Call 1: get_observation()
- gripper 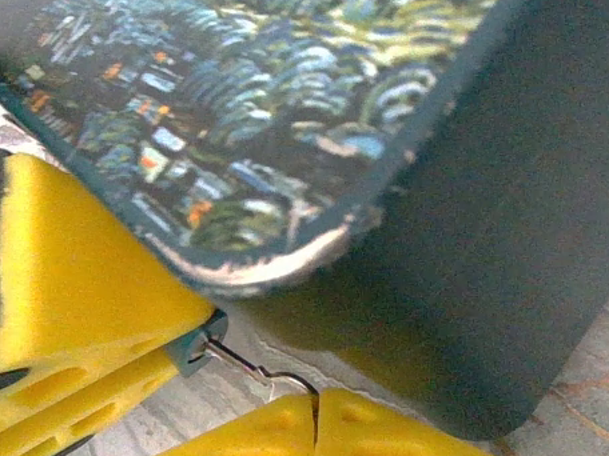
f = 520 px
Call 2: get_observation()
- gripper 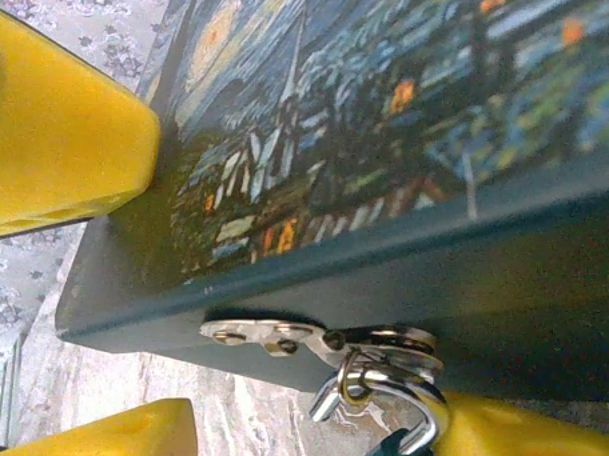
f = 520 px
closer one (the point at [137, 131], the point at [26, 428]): The point at [137, 131]
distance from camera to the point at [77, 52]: 24 in
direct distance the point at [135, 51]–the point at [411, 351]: 26 in
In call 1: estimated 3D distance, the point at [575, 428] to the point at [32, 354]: 4 in
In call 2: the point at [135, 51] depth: 25 in
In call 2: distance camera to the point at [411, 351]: 3 in
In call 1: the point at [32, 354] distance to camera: 3 in
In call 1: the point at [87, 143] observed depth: 3 in
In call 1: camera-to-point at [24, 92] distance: 4 in
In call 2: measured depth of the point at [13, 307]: 26 in
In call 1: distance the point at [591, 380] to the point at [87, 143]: 4 in
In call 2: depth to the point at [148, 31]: 25 in
